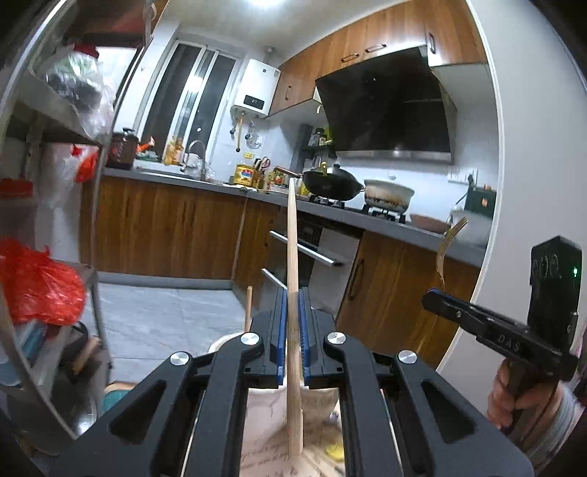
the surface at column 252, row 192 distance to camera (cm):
148
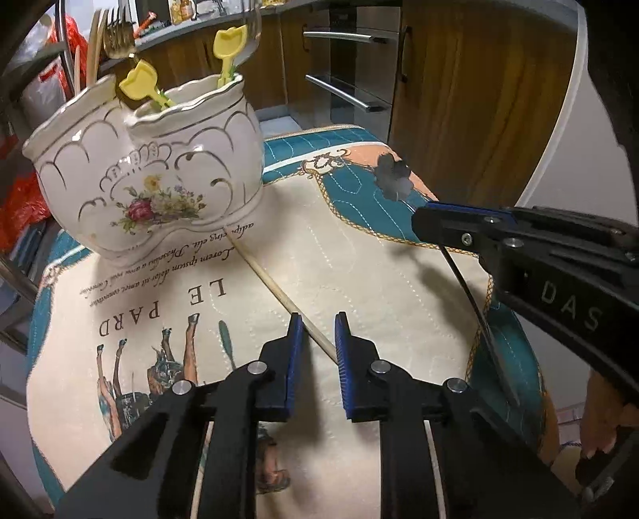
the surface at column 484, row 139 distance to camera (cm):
32
